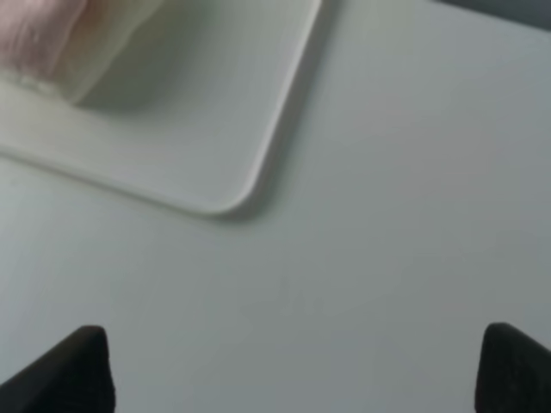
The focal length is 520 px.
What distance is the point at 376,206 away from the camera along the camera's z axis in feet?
1.223

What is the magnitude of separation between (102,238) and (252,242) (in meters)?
0.105

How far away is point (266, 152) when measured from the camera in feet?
1.237

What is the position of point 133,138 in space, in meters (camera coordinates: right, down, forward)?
(-0.102, -0.053, 0.379)

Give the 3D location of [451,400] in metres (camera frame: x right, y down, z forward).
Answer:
(0.117, 0.125, 0.344)

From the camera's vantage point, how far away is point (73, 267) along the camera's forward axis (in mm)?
357

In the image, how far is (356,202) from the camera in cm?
37.3

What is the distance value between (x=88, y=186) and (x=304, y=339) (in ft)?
0.610

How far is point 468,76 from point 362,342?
216 mm

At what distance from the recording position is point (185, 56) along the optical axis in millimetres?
394

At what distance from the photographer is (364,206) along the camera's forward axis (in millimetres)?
372

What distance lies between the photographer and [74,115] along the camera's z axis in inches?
15.02

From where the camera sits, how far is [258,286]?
357mm

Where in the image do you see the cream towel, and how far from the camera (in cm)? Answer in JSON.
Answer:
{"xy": [104, 44], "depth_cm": 35.7}

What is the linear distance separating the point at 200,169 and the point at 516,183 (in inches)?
9.02
